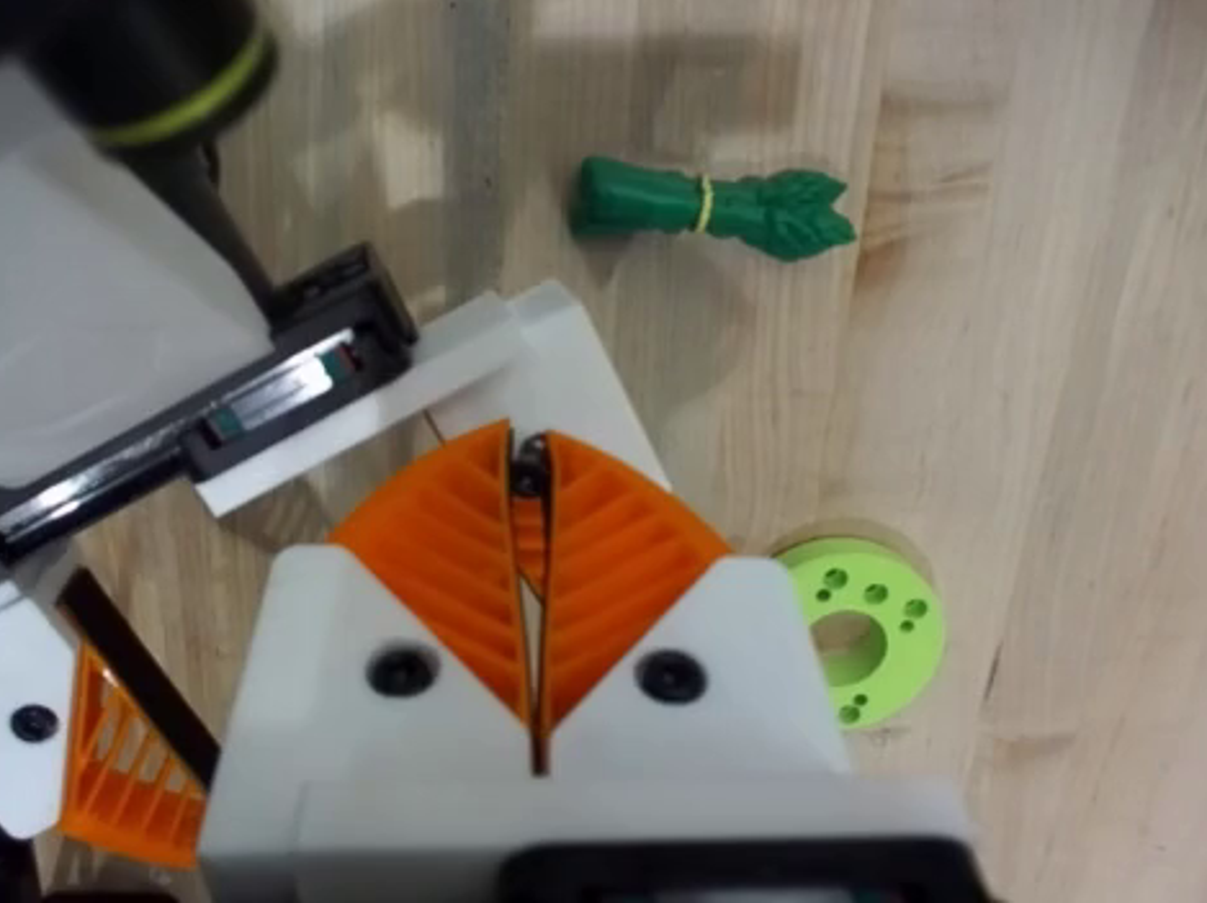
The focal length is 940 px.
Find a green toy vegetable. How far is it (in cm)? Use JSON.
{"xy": [765, 209], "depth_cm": 34.1}
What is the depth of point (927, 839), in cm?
9.7
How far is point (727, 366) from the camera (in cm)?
37.8
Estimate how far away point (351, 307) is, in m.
0.18
